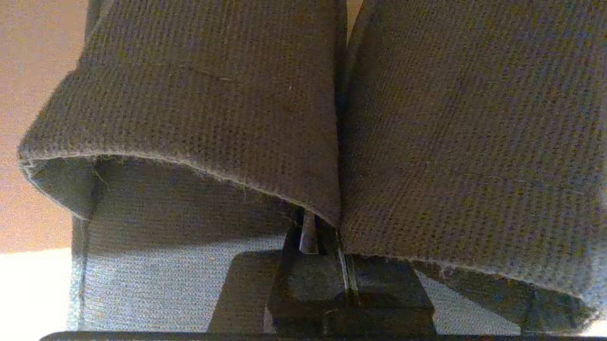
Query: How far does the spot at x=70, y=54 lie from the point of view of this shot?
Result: approximately 14.4 cm
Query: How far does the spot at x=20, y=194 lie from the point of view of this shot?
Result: approximately 13.8 cm
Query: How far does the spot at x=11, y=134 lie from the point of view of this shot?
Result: approximately 14.2 cm
